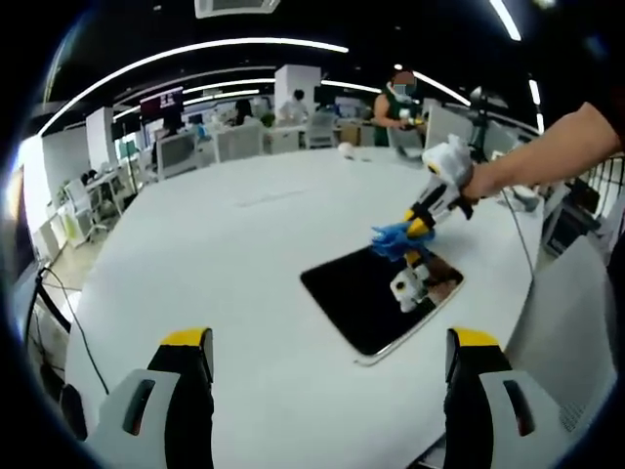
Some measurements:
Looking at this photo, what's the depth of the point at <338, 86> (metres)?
4.656m.
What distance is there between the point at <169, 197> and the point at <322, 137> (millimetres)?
2701mm.
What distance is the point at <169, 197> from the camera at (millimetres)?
579mm.
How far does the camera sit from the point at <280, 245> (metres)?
0.362m.
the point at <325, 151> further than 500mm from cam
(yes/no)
Yes.
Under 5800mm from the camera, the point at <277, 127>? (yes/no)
Yes.
